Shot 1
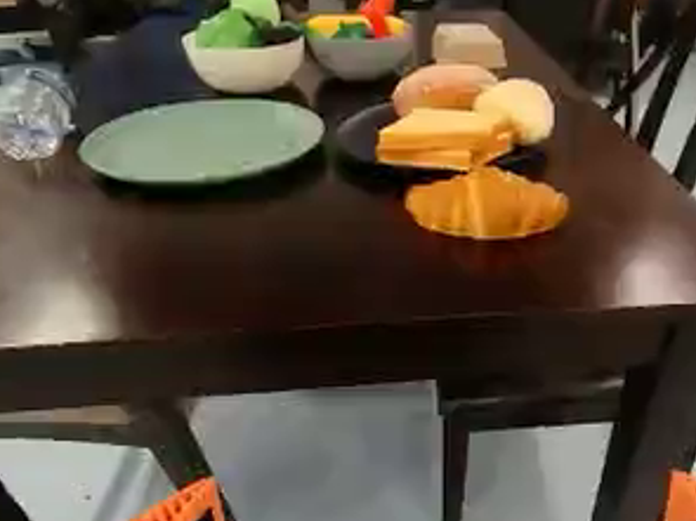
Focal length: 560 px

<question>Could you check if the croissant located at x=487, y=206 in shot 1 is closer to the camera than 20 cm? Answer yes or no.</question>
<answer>No.</answer>
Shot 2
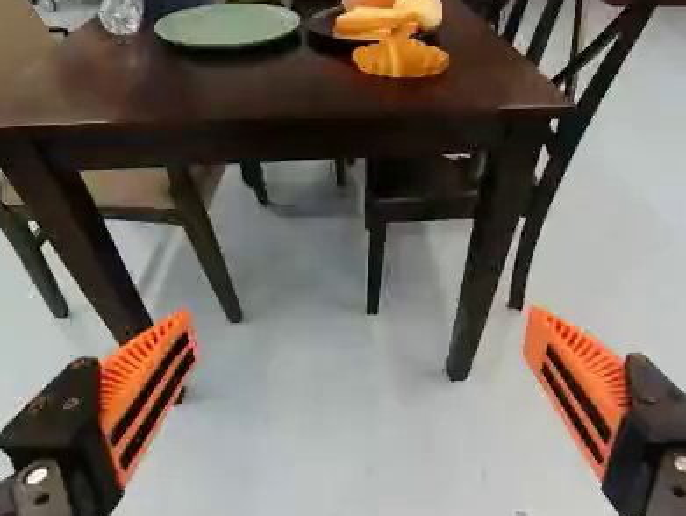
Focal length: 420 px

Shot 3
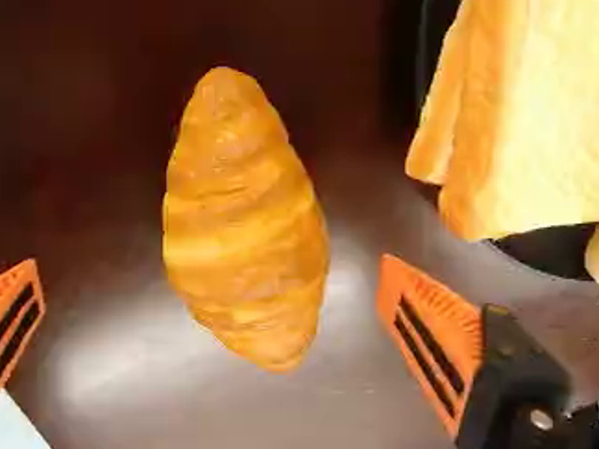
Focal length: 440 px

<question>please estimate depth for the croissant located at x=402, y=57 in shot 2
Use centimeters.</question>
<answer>57.3</answer>
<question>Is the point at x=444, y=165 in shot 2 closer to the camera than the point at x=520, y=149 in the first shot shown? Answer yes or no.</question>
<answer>No.</answer>
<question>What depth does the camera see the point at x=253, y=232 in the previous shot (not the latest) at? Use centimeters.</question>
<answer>142.8</answer>
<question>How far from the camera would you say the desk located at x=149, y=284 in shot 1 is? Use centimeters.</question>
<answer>47.2</answer>
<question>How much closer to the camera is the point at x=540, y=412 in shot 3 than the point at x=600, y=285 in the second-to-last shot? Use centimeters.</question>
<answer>111.8</answer>
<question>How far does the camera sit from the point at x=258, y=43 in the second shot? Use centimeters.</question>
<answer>67.0</answer>
